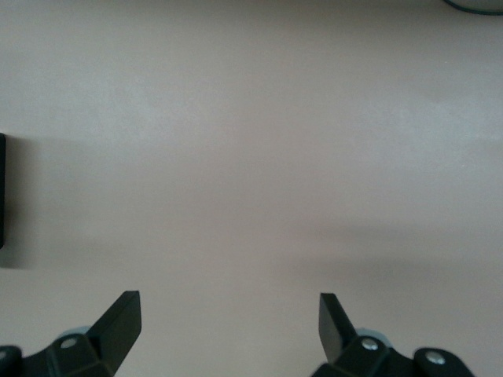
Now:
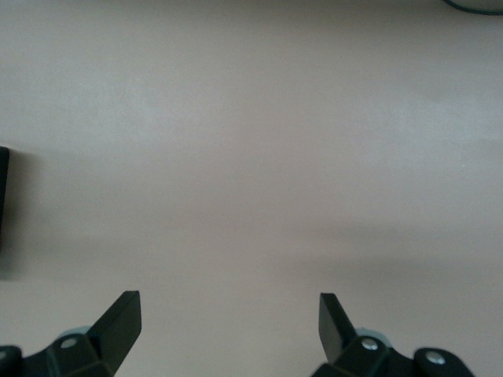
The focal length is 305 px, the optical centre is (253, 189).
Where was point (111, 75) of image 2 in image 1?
[111, 75]
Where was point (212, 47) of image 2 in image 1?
[212, 47]
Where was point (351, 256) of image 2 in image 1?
[351, 256]
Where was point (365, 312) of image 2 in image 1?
[365, 312]
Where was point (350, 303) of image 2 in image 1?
[350, 303]
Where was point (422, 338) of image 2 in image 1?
[422, 337]
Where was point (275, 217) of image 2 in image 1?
[275, 218]
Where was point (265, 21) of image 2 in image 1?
[265, 21]
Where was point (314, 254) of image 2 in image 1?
[314, 254]
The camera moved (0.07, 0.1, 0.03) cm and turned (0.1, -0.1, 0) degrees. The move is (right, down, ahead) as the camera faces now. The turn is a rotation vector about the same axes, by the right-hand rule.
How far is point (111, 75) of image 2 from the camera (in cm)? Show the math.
In image 1: (111, 75)
Lens distortion: small
Without the rotation = (111, 75) rotated by (-0.1, 0.1, 0) degrees = (112, 76)
Disparity in x = 112 - 111 = 1 px, too small to triangulate
Depth ≈ 55.0 cm
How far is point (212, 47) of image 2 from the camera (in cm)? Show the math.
In image 1: (212, 47)
Lens distortion: small
Without the rotation = (212, 47) rotated by (-0.1, 0.1, 0) degrees = (213, 48)
Disparity in x = 213 - 212 = 1 px, too small to triangulate
Depth ≈ 54.6 cm
